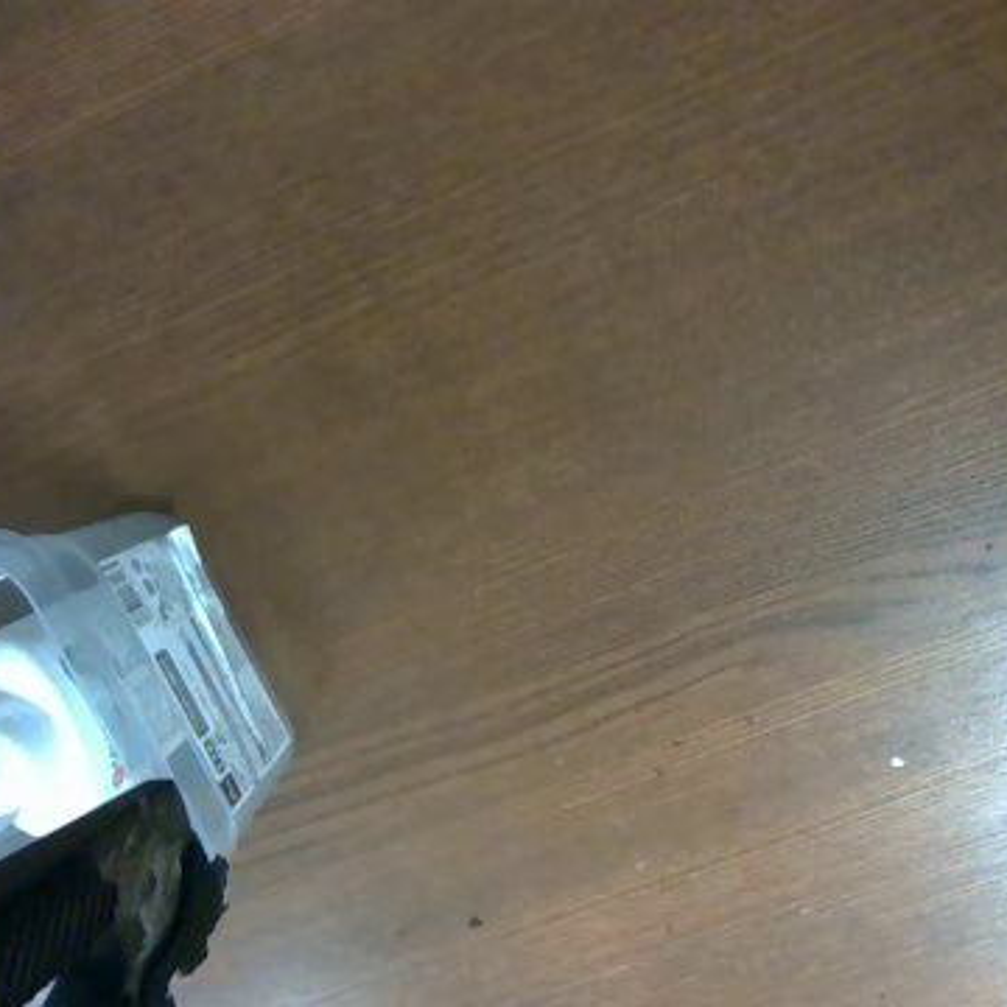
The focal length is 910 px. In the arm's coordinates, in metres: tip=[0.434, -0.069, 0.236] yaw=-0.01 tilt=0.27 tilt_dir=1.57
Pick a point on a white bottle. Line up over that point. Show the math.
White bottle: pixel (15, 767)
Spot straight below the gripper: (633, 487)
Offset right in the picture ≈ -0.167 m
Offset up in the picture ≈ -0.062 m
Picture right, in the arm's axes = (cos(yaw), sin(yaw)) = (cos(-0.01), sin(-0.01)) = (1.000, -0.010)
Picture up, in the arm's axes = (-sin(yaw), cos(yaw)) = (0.010, 1.000)
Move = offset right × picture right + offset up × picture up = -0.167 × (1.000, -0.010) + (-0.062) × (0.010, 1.000) = (-0.168, -0.060) m
Goal = tip + move = (0.434, -0.069) + (-0.168, -0.060) = (0.266, -0.129) m
Distance to move = √((-0.168)² + (-0.060)²) = 0.178 m
Already lined up (within 0.02 m)? 0.178 ≥ 0.02, so no
